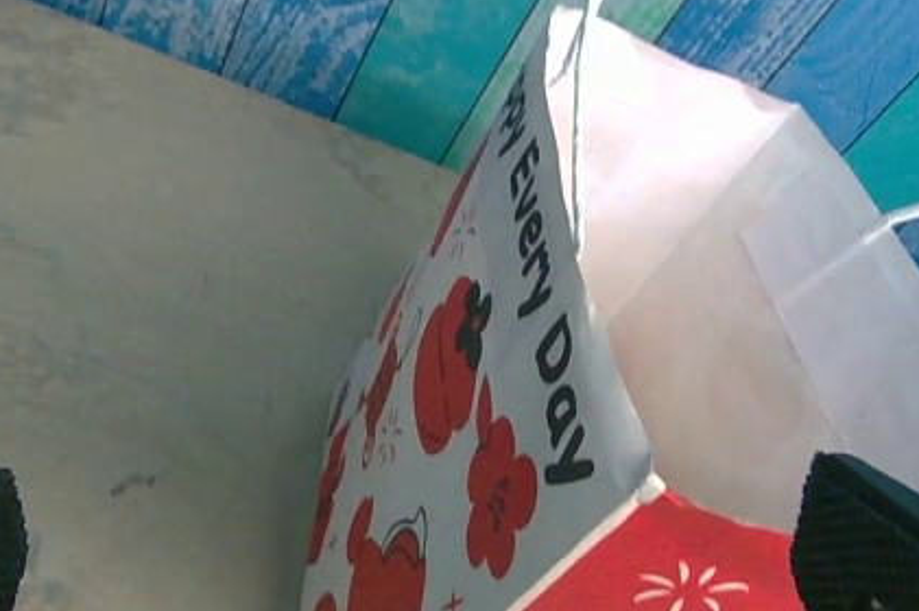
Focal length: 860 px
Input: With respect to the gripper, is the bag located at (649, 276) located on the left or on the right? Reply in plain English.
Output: With the gripper as reference, the bag located at (649, 276) sits to the right.
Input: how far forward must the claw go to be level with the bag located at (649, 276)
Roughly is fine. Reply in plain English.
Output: Along where the gripper points, the separation between its tips and the bag located at (649, 276) is 27 centimetres.
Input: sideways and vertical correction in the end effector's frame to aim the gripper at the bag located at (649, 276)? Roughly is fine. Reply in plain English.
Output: In the gripper's own frame, pointing the fingers straight at the bag located at (649, 276) calls for a shift of 11 centimetres right and 13 centimetres down.
